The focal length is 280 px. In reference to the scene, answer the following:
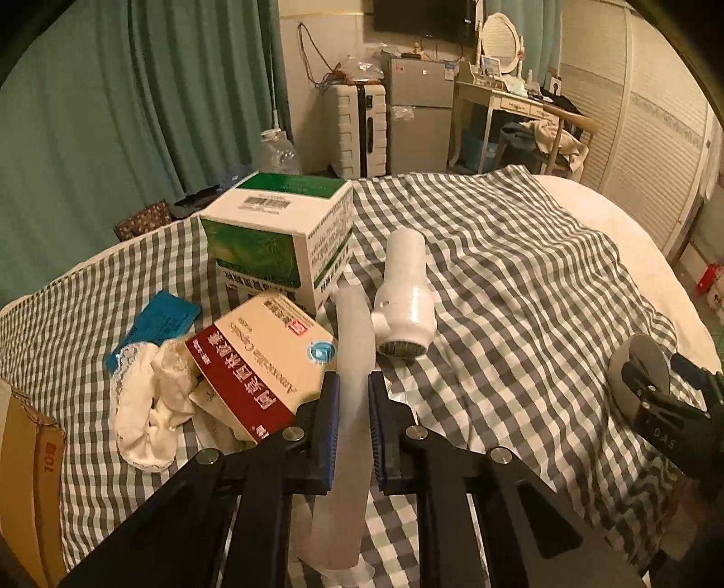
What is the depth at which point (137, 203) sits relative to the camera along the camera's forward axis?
1.146m

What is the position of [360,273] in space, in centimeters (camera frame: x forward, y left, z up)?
(23.4, -0.8, 3.0)

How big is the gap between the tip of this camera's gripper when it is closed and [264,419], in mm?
45

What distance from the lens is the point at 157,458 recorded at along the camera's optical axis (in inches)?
5.09

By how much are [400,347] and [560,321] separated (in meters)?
0.160

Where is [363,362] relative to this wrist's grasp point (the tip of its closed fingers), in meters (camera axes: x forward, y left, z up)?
(0.003, -0.007, 0.009)

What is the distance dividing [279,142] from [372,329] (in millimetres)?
1302

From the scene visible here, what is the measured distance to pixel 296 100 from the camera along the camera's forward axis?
4.333ft

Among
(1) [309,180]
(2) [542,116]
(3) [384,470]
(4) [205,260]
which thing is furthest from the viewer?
(2) [542,116]

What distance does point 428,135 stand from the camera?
4.293 feet

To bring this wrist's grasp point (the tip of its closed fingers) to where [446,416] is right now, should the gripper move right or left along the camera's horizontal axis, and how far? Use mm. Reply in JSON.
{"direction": "right", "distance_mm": 60}

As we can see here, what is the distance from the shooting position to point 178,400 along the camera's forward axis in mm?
142

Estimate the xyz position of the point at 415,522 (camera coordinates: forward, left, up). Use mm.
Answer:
(120, -36, -120)

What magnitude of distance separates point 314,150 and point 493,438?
1.858 m

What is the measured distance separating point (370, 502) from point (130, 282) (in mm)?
310

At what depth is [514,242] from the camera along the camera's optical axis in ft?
0.791

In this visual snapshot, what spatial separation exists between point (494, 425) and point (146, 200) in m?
1.840

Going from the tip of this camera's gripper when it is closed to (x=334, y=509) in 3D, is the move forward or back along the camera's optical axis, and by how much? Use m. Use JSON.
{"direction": "back", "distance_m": 0.047}

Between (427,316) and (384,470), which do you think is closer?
(384,470)

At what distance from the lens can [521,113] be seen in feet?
3.766

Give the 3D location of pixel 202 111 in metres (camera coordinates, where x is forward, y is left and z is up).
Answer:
(1.224, 0.919, 1.234)

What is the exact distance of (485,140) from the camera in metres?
1.333

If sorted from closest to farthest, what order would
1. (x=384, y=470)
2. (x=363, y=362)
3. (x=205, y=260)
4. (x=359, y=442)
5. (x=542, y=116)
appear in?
(x=384, y=470)
(x=359, y=442)
(x=363, y=362)
(x=205, y=260)
(x=542, y=116)

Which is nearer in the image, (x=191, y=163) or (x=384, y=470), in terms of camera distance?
(x=384, y=470)

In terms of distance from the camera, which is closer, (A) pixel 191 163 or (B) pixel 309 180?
(B) pixel 309 180

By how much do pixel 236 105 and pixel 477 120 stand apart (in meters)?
1.509

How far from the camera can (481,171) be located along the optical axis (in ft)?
4.925
